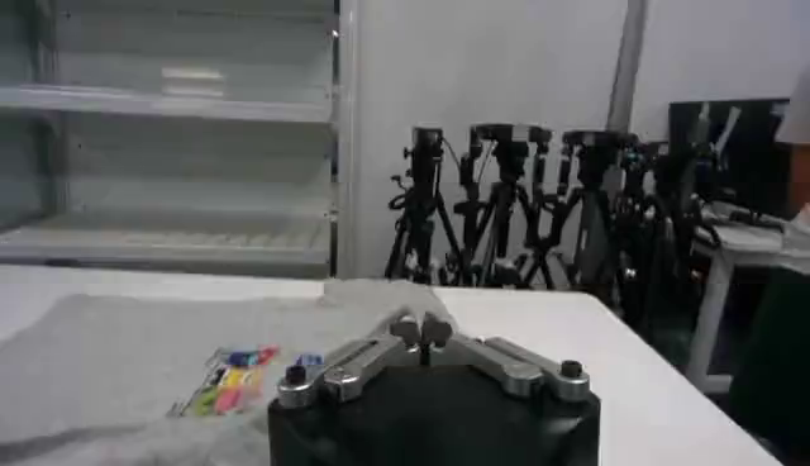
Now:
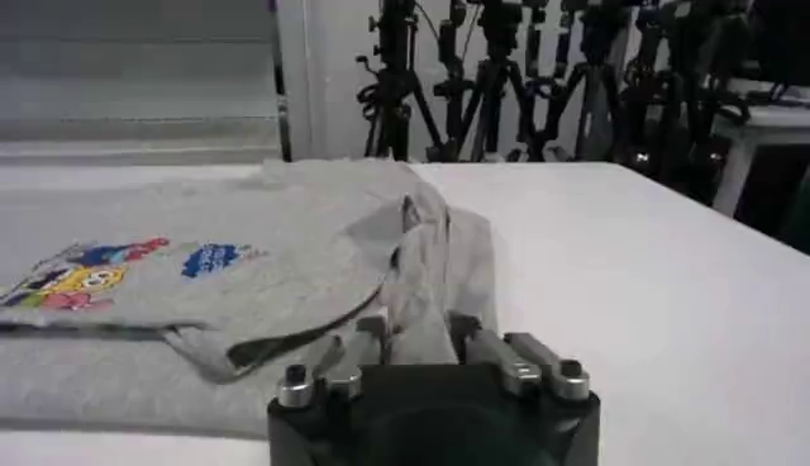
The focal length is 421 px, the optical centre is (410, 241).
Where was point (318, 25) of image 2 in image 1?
[362, 147]
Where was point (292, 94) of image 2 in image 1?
[341, 200]
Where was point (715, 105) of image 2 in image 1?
[692, 231]
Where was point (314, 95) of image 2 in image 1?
[354, 200]
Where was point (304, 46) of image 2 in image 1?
[349, 163]
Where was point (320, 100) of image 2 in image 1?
[358, 204]
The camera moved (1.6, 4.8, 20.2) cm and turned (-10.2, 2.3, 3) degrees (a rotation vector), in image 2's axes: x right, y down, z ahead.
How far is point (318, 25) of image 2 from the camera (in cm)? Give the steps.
Same point in image 1: (362, 147)
Lens distortion: small
With the camera's turn undone = (362, 147) rotated by (10.2, -2.3, -3) degrees = (334, 67)
Shift in y = 67 − 25 = 42 px
Pixels from centre = 67 − 241 = -174 px
Depth = (focal length × move down − pixels from centre × move ahead) ÷ shift = (421 × 4.8 − (-174) × 20.2) ÷ 42 = (2020.8 − (-3514.8)) ÷ 42 = 5535.6 ÷ 42 = 131.8 cm
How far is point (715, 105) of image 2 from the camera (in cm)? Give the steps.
Same point in image 1: (692, 231)
Lens distortion: small
With the camera's turn undone = (692, 231) rotated by (10.2, -2.3, -3) degrees = (671, 142)
Shift in x = 671 − 715 = -44 px
Pixels from centre = 671 − 410 = 261 px
Depth = (focal length × move right − pixels from centre × move ahead) ÷ shift = (421 × 1.6 − 261 × 20.2) ÷ (-44) = (673.6 − 5272.2) ÷ (-44) = -4598.6 ÷ (-44) = 104.5 cm
